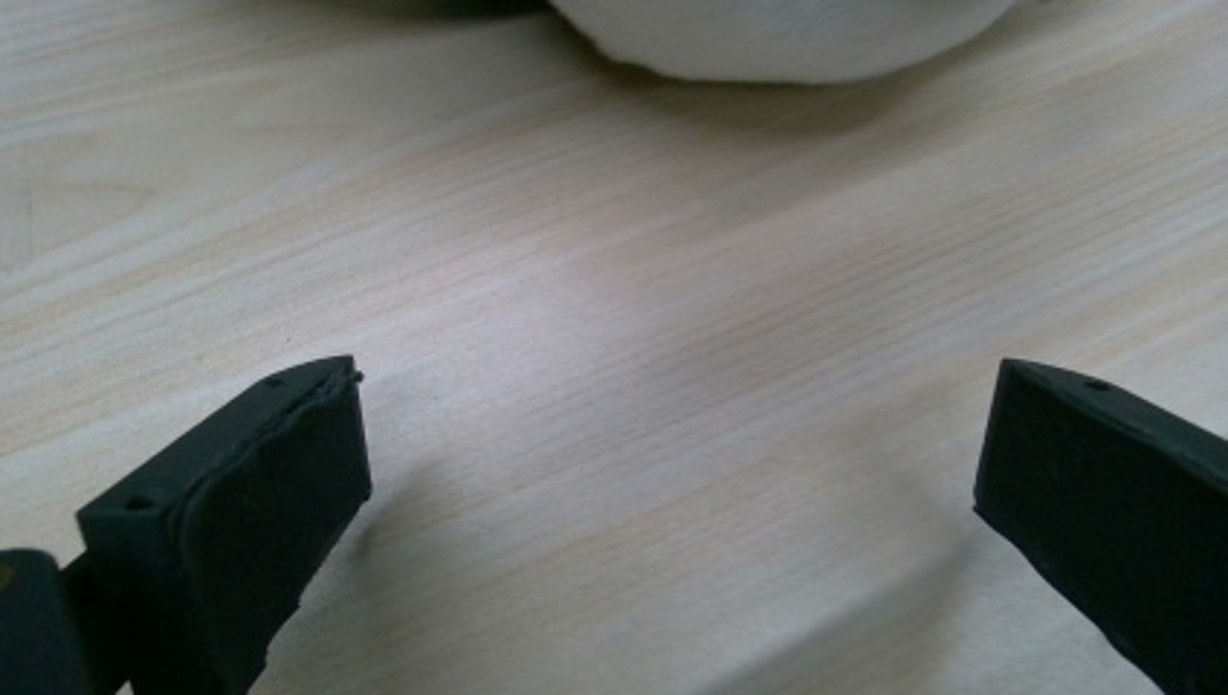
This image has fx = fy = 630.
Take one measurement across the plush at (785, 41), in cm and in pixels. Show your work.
Physical size ~ 6.8 cm
Edges: (595, 41), (962, 41)
Size in pixels = 962 - 595 = 367 px
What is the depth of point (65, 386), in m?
0.11
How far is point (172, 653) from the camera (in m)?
0.06
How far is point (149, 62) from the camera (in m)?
0.15
